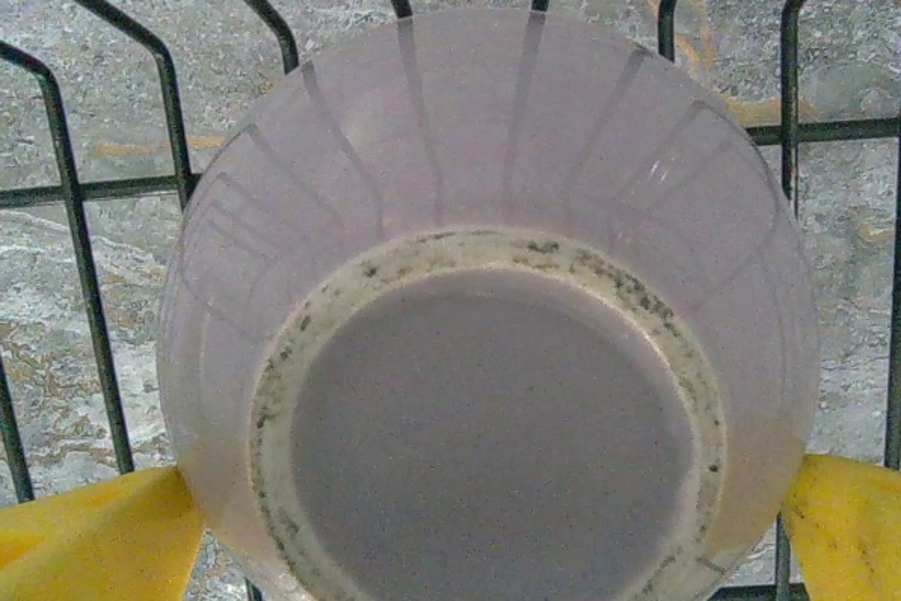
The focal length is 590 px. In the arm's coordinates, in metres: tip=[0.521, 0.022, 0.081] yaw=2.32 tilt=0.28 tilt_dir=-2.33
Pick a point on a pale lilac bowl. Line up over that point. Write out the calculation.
Pale lilac bowl: pixel (488, 349)
Going straight down, the gripper lands at: (491, 489)
Gap right in the picture ≈ 0.000 m
Gap up in the picture ≈ 0.031 m
Picture right, in the arm's axes = (cos(yaw), sin(yaw)) = (cos(2.32), sin(2.32)) = (-0.681, 0.732)
Picture up, in the arm's axes = (-sin(yaw), cos(yaw)) = (-0.732, -0.681)
Move = gap right × picture right + gap up × picture up = 0.000 × (-0.681, 0.732) + 0.031 × (-0.732, -0.681) = (-0.023, -0.021) m
Target = tip + move = (0.521, 0.022) + (-0.023, -0.021) = (0.498, 0.001) m
Length of the move = √((-0.023)² + (-0.021)²) = 0.031 m
Lined up already (within 0.02 m)? 0.031 ≥ 0.02, so no
